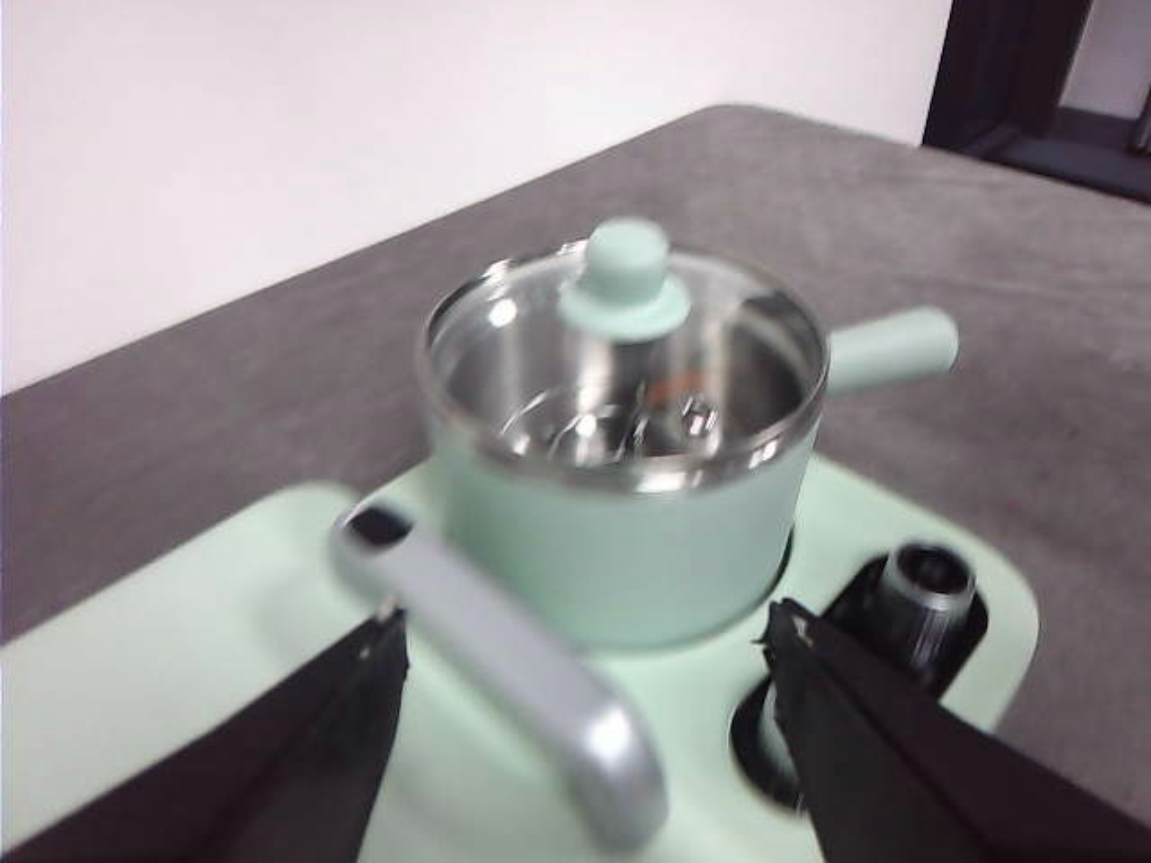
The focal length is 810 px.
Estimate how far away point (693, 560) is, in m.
0.29
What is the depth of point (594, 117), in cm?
83.8
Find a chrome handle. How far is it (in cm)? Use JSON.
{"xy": [513, 657], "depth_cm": 23.2}
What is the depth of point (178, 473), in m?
0.48
